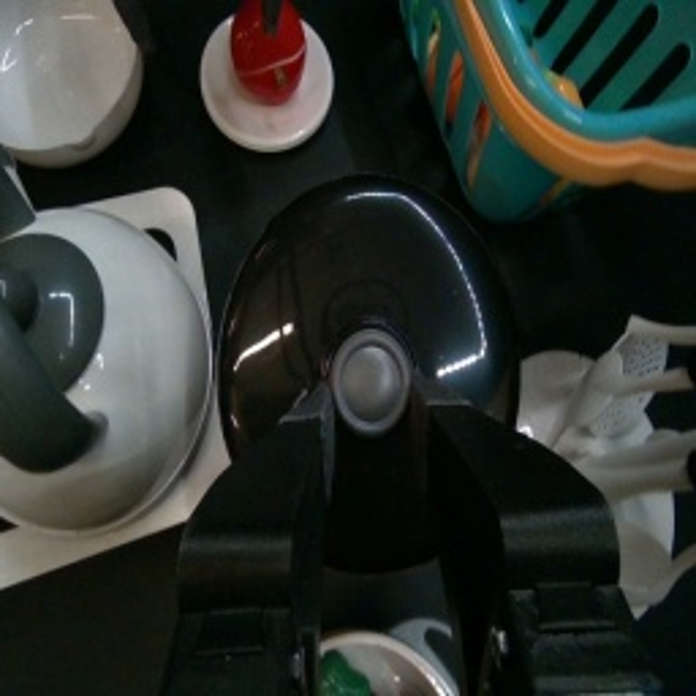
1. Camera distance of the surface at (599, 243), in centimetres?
32.9 cm
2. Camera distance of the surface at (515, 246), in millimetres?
317 mm
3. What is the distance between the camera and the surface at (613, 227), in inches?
13.2 in
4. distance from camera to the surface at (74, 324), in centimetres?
16.6 cm
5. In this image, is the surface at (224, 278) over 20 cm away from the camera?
yes
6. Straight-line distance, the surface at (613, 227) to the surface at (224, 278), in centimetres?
29.8 cm
